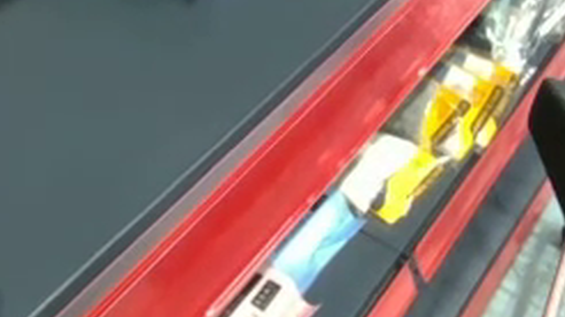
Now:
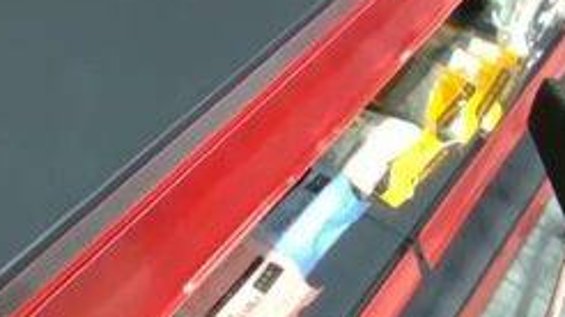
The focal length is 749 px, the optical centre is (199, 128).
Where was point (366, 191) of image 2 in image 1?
[362, 208]
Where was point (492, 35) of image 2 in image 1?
[487, 51]
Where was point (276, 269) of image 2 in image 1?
[274, 287]
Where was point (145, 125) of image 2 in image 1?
[148, 185]
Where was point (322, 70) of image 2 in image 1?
[316, 123]
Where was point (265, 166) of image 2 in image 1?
[261, 219]
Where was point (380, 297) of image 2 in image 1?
[375, 312]
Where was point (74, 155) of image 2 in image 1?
[81, 216]
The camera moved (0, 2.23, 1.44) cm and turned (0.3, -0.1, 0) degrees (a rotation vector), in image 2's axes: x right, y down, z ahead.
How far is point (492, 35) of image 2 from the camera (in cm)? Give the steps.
Match in image 1: (487, 51)
Lens distortion: small
Corrected for the turn = (487, 51) rotated by (-0.3, 0.1, 0) degrees = (488, 55)
Shift in y = 55 − 35 = 20 px
Pixels from centre = 55 − 128 = -73 px
Depth = (focal length × move down − pixels from centre × move ahead) ÷ shift = (749 × 2.23 − (-73) × 1.44) ÷ 20 = (1670.27 − (-105.12)) ÷ 20 = 1775.39 ÷ 20 = 88.8 cm
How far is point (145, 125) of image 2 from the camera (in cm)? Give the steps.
Match in image 1: (148, 185)
Lens distortion: small
Corrected for the turn = (148, 185) rotated by (-0.3, 0.1, 0) degrees = (149, 189)
Shift in y = 189 − 125 = 64 px
Pixels from centre = 189 − 128 = 61 px
Depth = (focal length × move down − pixels from centre × move ahead) ÷ shift = (749 × 2.23 − 61 × 1.44) ÷ 64 = (1670.27 − 87.84) ÷ 64 = 1582.43 ÷ 64 = 24.7 cm
